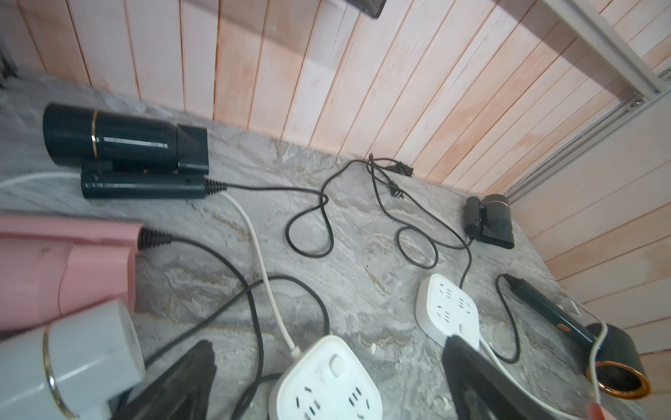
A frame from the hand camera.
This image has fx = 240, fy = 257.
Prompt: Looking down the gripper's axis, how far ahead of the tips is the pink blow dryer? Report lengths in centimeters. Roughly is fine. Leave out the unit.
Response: 9

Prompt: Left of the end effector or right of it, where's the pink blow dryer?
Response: left

